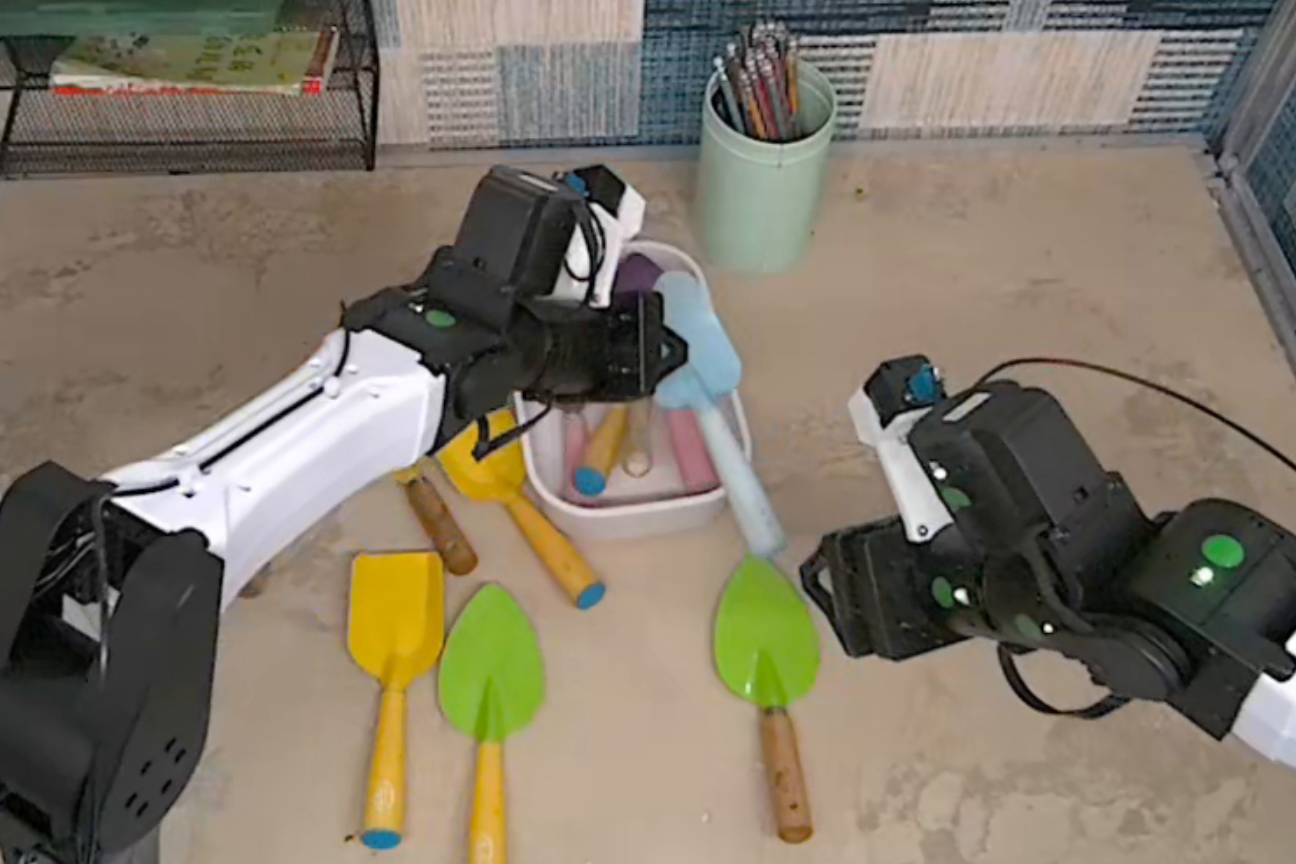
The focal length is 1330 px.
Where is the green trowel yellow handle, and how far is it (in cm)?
(491, 673), 91.8 cm
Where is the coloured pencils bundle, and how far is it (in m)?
(758, 70), 1.047 m
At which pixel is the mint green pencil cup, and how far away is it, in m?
(756, 197), 1.090 m
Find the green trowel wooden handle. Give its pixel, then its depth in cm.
(763, 644), 93.2 cm
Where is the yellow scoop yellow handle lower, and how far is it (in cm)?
(395, 601), 93.5 cm
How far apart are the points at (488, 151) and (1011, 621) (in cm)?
75.9
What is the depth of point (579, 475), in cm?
96.2
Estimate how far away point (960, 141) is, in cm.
127.2
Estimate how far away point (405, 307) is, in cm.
69.4
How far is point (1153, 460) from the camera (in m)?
1.027
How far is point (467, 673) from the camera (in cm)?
91.5
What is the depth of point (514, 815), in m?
0.863
